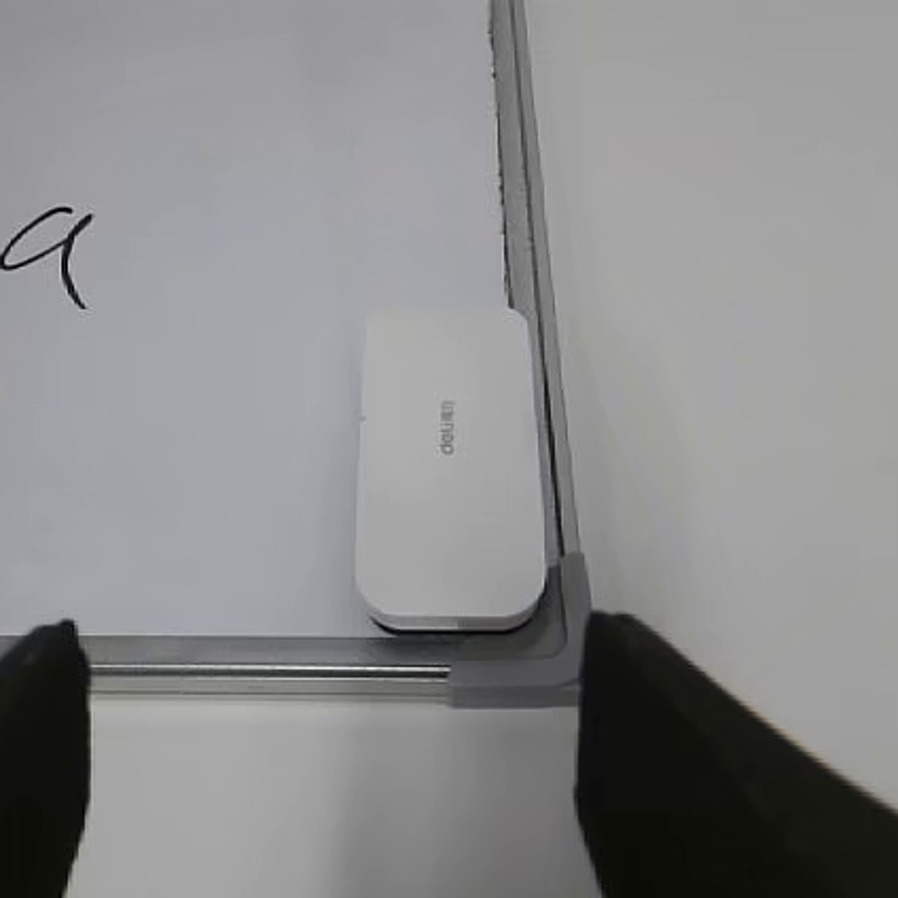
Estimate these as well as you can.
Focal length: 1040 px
check: width of the white eraser < 30 millimetres?
Answer: No
